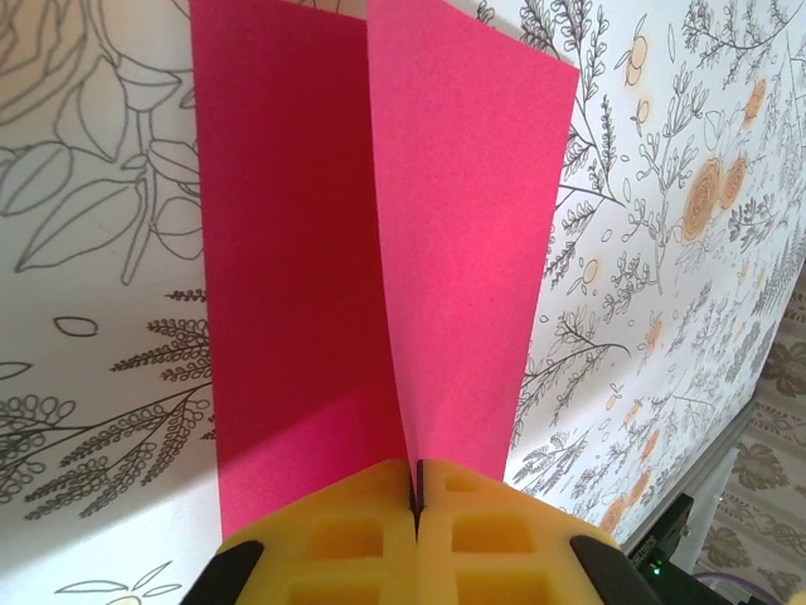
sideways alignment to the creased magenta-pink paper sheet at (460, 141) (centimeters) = right: 1
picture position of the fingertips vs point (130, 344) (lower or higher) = lower
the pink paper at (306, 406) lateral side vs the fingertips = left
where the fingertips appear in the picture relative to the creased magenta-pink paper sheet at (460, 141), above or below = below
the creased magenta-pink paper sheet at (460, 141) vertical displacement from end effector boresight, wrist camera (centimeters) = up: 6
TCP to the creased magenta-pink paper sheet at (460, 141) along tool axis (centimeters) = 4
